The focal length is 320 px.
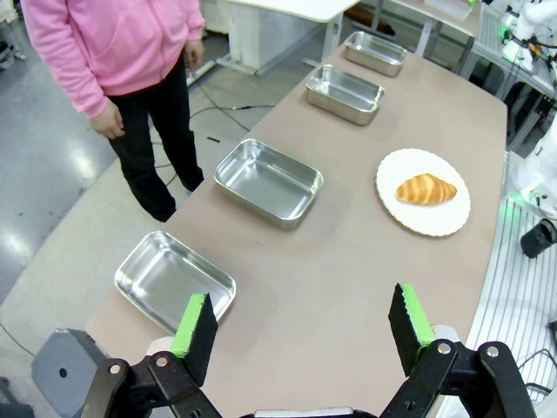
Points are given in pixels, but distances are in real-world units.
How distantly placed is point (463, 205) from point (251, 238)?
18.09 inches

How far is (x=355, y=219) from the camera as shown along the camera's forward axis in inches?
23.65

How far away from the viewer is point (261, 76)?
2190 mm

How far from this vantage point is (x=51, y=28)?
1.562ft

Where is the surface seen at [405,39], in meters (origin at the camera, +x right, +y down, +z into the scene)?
(1.260, -1.732, 2.637)

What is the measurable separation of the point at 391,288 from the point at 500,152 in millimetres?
559

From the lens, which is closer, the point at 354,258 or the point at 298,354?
the point at 298,354

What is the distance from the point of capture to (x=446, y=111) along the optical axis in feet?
2.599

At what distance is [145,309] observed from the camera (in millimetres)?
475

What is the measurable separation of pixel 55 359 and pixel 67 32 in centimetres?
96.2

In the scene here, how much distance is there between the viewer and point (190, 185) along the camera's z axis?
1.582m

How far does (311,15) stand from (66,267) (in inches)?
67.02

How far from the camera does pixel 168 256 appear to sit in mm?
538

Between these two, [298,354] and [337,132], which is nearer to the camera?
[298,354]

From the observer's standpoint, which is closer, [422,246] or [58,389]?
[422,246]

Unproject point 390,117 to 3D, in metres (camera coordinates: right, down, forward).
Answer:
(0.288, -0.246, 0.754)

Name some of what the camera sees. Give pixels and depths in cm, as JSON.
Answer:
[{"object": "end container", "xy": [140, 300], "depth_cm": 49.3}, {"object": "bread", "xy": [426, 190], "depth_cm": 59.0}]

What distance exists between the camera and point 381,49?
88.8cm
